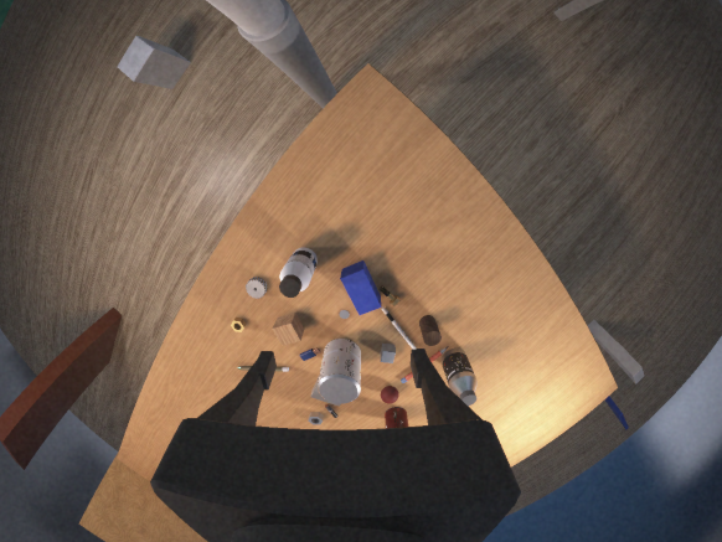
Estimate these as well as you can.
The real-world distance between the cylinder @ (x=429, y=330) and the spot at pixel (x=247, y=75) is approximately 1.392 meters.
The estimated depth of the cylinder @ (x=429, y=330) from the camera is 0.497 meters.
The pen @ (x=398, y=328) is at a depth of 0.546 meters.
